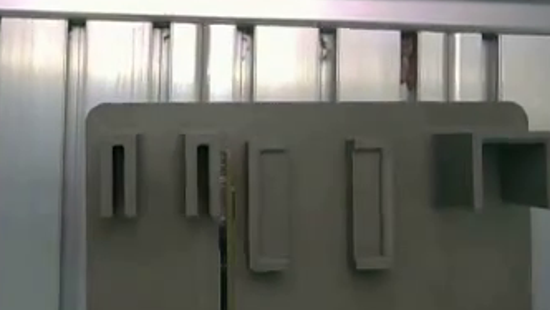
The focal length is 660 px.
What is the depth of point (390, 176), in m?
0.293
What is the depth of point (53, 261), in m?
0.304
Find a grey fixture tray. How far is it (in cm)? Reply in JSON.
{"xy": [380, 222], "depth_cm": 29.4}
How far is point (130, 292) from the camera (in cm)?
29.9
